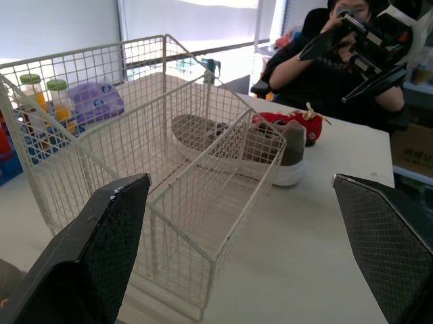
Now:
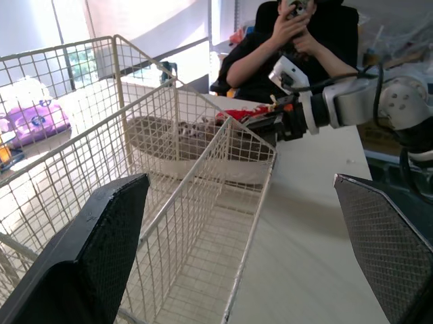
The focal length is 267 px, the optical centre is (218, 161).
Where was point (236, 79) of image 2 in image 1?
[277, 83]
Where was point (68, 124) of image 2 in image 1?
[122, 109]
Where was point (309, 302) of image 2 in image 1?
[314, 287]
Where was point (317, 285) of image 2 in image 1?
[323, 275]
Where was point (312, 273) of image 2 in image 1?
[320, 265]
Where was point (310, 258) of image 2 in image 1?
[321, 252]
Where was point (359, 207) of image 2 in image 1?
on the gripper
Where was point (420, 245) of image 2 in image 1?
on the gripper
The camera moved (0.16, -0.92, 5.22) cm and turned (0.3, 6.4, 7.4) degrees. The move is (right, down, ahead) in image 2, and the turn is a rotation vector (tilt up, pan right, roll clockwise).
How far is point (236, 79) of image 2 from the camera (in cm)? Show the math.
In image 1: (277, 83)
Lens distortion: small
Corrected for the turn = (277, 83) rotated by (-0.3, -6.4, -7.4) degrees = (236, 81)
Shift in y = 81 − 79 = 2 px, too small to triangulate
Depth ≈ 113.0 cm
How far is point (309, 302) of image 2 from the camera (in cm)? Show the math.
In image 1: (314, 287)
Lens distortion: small
Corrected for the turn = (314, 287) rotated by (-0.3, -6.4, -7.4) degrees = (297, 273)
Shift in y = 273 − 302 = -29 px
Pixels from centre = 273 − 161 = 112 px
Depth = (focal length × move down − pixels from centre × move ahead) ÷ shift = (267 × (-0.92) − 112 × 5.22) ÷ (-29) = (-245.64 − 584.64) ÷ (-29) = -830.28 ÷ (-29) = 28.6 cm
